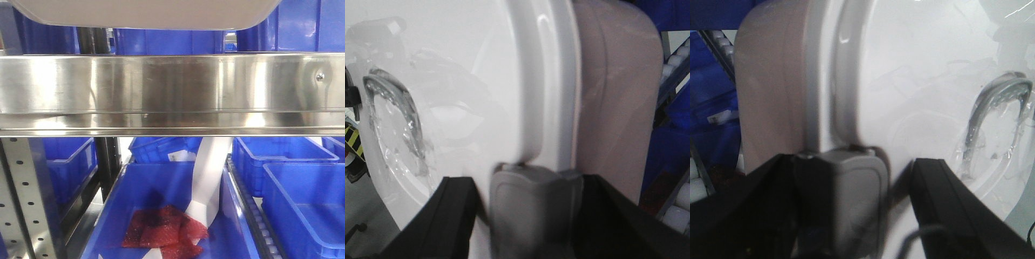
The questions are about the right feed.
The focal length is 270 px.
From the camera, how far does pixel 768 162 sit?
0.10 metres

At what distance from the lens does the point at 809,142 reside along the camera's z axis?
0.09m

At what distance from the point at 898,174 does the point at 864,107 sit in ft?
0.12

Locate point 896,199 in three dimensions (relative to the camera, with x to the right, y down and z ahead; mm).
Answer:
(17, 35, 113)

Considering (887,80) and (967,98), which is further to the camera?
(967,98)

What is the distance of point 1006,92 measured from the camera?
0.16 meters

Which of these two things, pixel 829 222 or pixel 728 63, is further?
pixel 728 63

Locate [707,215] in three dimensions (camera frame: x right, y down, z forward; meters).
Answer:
(-0.036, 0.024, 0.065)

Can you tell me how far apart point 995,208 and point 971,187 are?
7.4cm

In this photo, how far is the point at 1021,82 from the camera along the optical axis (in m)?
0.17

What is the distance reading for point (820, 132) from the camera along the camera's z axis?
0.09 metres

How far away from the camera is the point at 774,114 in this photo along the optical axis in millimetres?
107

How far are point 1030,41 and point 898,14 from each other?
0.12 m

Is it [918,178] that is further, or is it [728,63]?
[728,63]

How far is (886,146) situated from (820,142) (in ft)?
0.09

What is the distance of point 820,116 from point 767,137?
39mm

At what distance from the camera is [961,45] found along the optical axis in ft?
0.39

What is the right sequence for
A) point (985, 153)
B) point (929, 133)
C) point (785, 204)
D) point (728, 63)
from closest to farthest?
point (785, 204) < point (929, 133) < point (985, 153) < point (728, 63)

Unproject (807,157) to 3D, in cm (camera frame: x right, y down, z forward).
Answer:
(-1.7, 1.4, 9.1)

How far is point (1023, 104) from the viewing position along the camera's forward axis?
0.18 meters

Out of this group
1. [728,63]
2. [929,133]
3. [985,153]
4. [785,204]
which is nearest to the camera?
[785,204]

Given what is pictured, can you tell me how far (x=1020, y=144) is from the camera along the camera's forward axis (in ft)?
0.70
